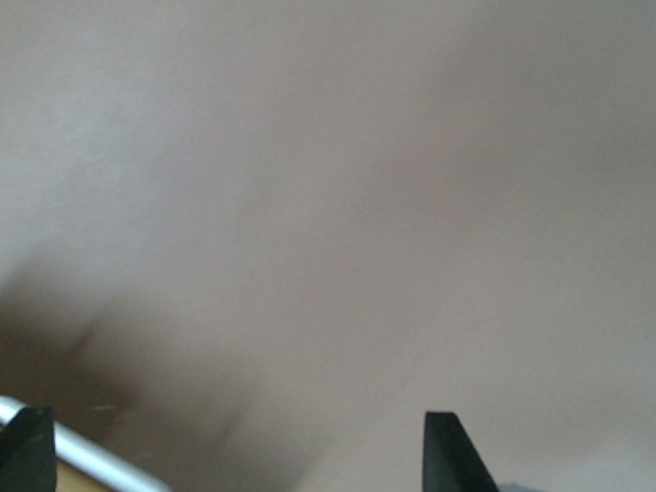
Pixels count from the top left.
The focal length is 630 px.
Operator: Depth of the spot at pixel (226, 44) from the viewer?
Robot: 53.5 centimeters
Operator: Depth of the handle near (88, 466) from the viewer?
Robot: 46.7 centimeters
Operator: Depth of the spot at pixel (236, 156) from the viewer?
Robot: 56.4 centimeters
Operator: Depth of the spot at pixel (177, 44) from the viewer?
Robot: 53.2 centimeters
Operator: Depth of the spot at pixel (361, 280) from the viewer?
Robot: 60.5 centimeters
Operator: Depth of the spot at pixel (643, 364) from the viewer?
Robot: 64.8 centimeters
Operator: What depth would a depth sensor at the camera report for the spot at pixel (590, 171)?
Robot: 58.8 centimeters
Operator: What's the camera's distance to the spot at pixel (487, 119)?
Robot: 56.8 centimeters
